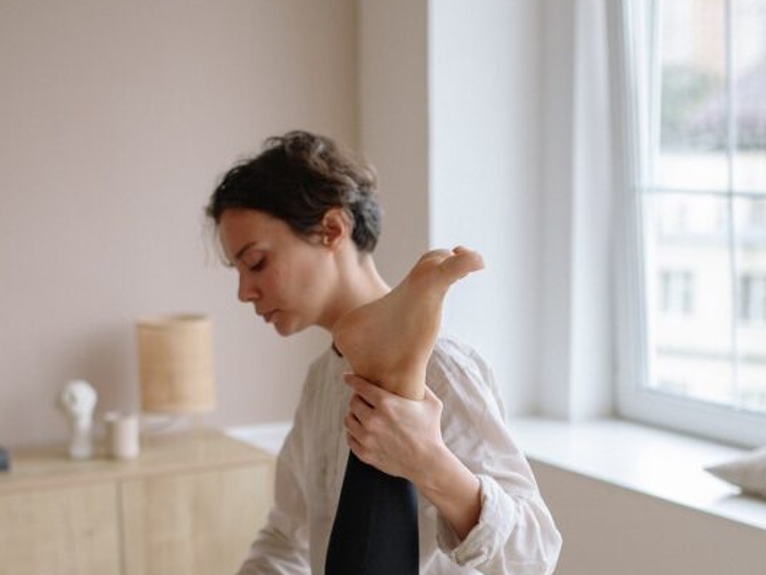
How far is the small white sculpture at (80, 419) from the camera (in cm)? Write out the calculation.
Opposite edges: (78, 379), (78, 459)
Real size ~ 17.3 cm
Size in pixels = 459 - 379 = 80 px
Focal length ~ 1550 px
Distance = focal length * real size / size in pixels = 1550 * 17.3 / 80 = 335.2 cm
